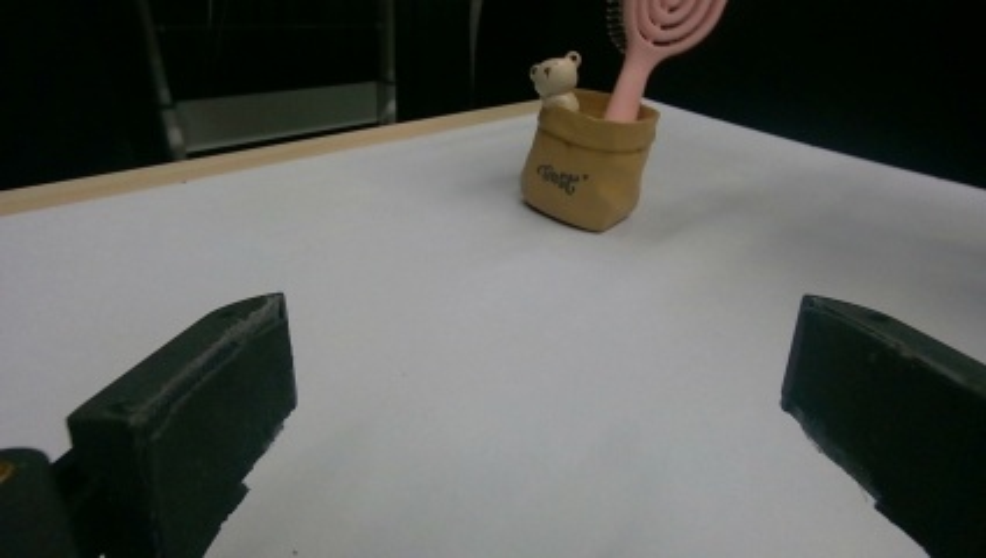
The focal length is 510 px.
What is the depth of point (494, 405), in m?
0.203
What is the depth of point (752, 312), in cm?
28.0
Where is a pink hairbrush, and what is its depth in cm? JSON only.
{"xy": [659, 29], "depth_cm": 32.1}
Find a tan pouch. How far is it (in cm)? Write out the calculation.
Pixel: (587, 156)
Endpoints: (533, 144), (640, 174)
Apparent size = sqrt((640 - 533)**2 + (174 - 144)**2) = 111 px
Physical size ~ 7.4 cm
Depth = focal length * physical size / apparent size = 510 * 7.4 / 111 = 34.0 cm
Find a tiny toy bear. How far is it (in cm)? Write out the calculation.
Pixel: (556, 73)
Endpoints: (553, 104), (556, 58)
Apparent size = sqrt((556 - 553)**2 + (104 - 58)**2) = 46 px
Physical size ~ 2.8 cm
Depth = focal length * physical size / apparent size = 510 * 2.8 / 46 = 31.0 cm
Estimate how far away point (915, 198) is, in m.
0.470
